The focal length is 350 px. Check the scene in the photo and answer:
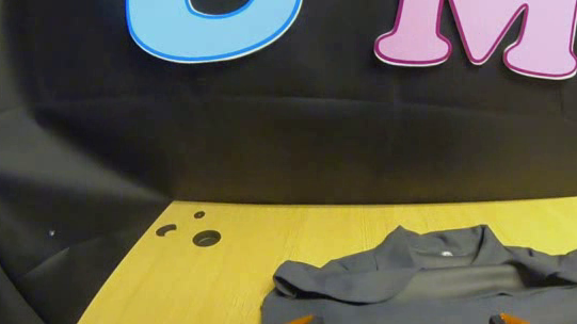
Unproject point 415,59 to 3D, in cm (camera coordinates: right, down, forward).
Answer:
(18.1, -17.9, 46.5)

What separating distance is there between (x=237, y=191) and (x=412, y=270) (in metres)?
0.39

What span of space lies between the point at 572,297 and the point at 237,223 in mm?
597

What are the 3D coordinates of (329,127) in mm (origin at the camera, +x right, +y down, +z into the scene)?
(66, -65, 564)

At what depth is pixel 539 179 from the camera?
553 millimetres

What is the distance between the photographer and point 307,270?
476mm

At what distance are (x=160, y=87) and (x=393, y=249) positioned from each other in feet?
1.62

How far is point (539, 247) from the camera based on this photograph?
0.46m

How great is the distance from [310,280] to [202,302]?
0.17 meters

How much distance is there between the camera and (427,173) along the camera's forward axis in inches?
23.32

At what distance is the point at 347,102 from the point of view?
1.737ft

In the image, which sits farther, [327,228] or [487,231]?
[327,228]

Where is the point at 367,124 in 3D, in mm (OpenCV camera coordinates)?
(128, -71, 549)

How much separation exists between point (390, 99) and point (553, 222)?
1.419ft

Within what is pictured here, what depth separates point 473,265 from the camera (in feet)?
1.45

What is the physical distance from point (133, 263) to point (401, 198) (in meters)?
0.54

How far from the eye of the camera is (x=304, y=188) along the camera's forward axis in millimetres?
665

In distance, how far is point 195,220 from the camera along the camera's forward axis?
27.18 inches

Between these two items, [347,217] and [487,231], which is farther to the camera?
[347,217]

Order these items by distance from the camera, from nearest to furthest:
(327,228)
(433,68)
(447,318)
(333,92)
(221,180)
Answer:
(447,318), (433,68), (333,92), (327,228), (221,180)

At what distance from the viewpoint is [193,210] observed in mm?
727

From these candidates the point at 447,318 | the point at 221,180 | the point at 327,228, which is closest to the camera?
the point at 447,318

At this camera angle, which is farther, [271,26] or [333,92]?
[333,92]
